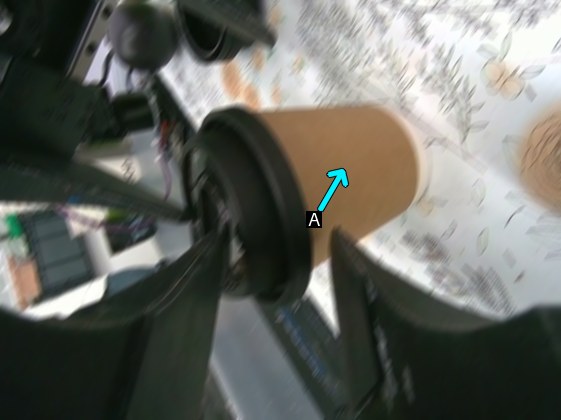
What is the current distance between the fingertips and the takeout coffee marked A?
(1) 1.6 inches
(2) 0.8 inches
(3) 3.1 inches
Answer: 1
